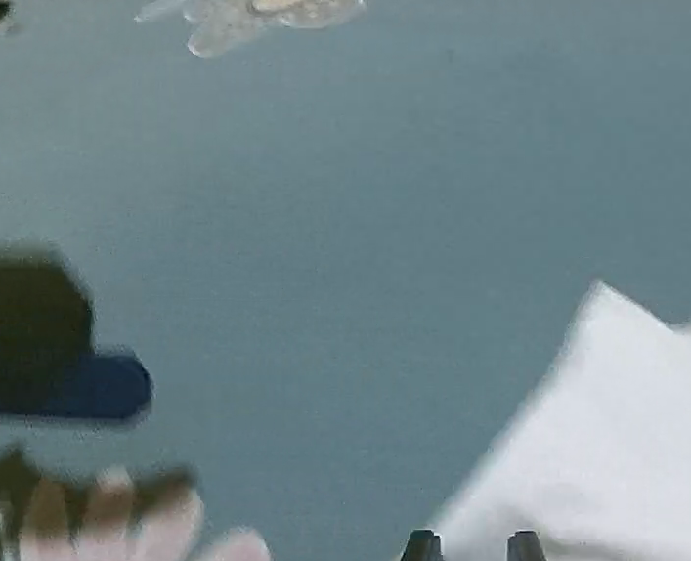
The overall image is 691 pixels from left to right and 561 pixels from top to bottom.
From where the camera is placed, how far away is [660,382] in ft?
0.570

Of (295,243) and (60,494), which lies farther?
(295,243)

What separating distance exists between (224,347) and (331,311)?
37 mm

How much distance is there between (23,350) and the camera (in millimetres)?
171

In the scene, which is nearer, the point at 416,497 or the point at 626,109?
the point at 416,497

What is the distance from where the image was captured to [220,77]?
0.420 meters

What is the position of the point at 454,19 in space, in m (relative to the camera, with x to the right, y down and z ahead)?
(0.059, -0.155, 0.406)

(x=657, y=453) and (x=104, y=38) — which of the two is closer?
(x=657, y=453)

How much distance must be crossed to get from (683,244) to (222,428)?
0.157 m

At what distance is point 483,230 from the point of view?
9.82 inches

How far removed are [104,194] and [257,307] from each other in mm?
143

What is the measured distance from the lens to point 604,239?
231 millimetres

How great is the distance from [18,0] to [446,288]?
3.038ft

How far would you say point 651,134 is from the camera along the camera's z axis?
0.273 m

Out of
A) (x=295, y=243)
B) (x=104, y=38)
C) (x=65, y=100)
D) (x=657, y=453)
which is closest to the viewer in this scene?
(x=657, y=453)

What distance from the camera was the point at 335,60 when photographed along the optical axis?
1.296 feet

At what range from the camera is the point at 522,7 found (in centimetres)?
40.2

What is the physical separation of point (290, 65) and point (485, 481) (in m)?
0.301

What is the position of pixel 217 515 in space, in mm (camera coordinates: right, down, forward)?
(-36, 62, 188)

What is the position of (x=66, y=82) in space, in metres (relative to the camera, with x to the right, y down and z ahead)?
(-0.211, -0.151, 0.506)

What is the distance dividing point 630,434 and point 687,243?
8.6 cm

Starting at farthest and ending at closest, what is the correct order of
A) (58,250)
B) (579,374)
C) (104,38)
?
(104,38) > (58,250) > (579,374)

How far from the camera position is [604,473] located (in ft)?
0.521
